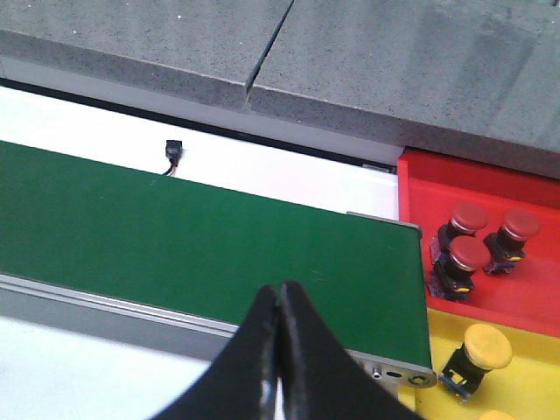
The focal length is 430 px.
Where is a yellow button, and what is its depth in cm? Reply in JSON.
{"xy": [486, 346], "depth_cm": 34.5}
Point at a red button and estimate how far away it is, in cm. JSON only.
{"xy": [469, 251], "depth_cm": 41.5}
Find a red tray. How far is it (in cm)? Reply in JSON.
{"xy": [521, 297], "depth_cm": 47.9}
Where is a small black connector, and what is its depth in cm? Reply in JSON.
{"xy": [173, 148], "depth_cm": 56.8}
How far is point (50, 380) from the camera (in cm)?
35.9
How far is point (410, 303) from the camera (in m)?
0.38
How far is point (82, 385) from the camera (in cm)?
35.9
